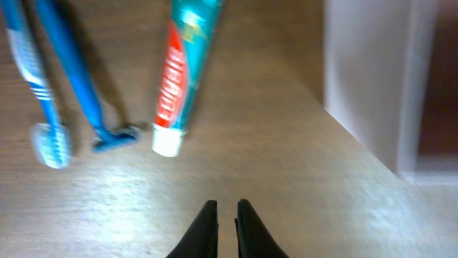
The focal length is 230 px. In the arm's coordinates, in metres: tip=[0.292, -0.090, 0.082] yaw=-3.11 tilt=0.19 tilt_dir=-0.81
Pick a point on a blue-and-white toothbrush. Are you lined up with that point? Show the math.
Blue-and-white toothbrush: pixel (50, 133)
Going straight down, the gripper lands at: (243, 137)
Offset right in the image ≈ -0.157 m
Offset up in the image ≈ 0.000 m
Image right, in the arm's axes = (cos(yaw), sin(yaw)) = (cos(-3.11), sin(-3.11)) = (-1.000, -0.032)
Image up, in the arm's axes = (-sin(yaw), cos(yaw)) = (0.032, -1.000)
Move = offset right × image right + offset up × image up = -0.157 × (-1.000, -0.032) + 0.000 × (0.032, -1.000) = (0.157, 0.005) m
New position = tip + move = (0.292, -0.090) + (0.157, 0.005) = (0.449, -0.085) m
Length of the move = √(0.157² + 0.005²) = 0.157 m
Lined up (within 0.02 m)? 0.157 ≥ 0.02, so no
